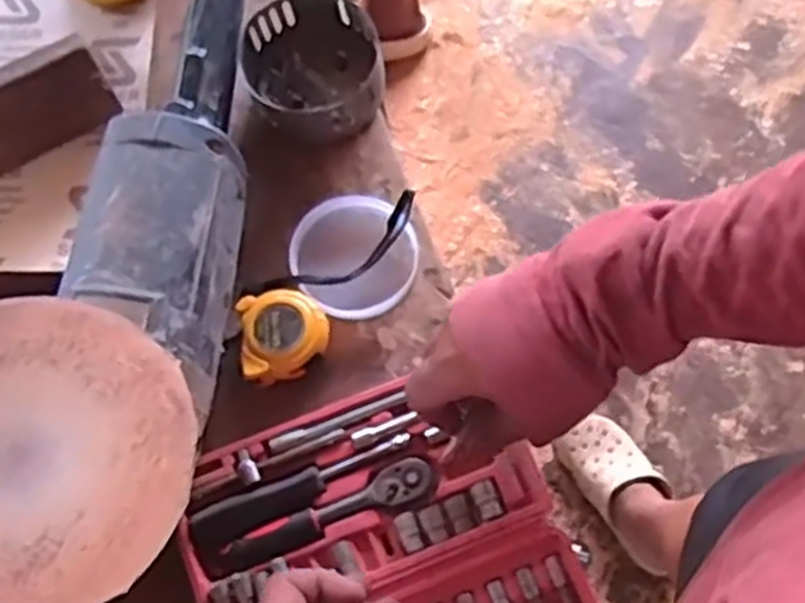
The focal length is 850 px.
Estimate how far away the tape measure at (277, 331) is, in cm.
60.0
